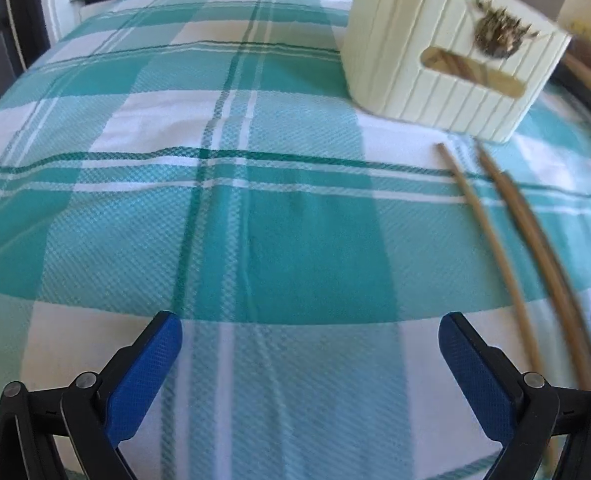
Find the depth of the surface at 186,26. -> 27.2 cm
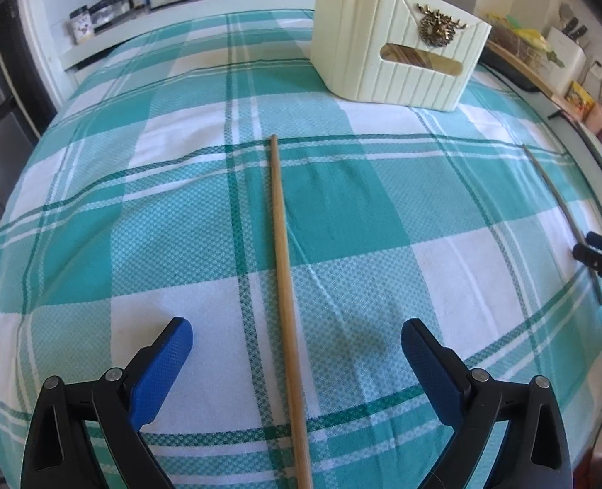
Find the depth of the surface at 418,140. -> 18.7 cm
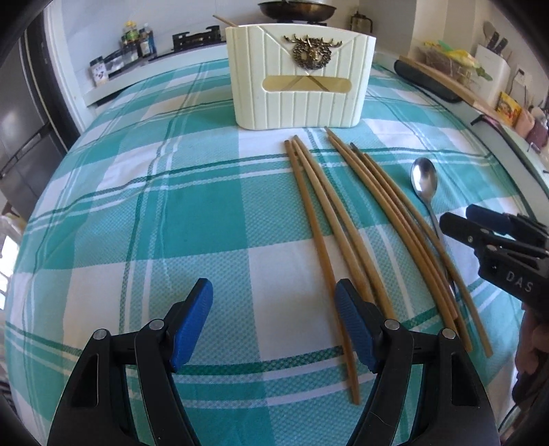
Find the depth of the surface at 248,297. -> 12.3 cm
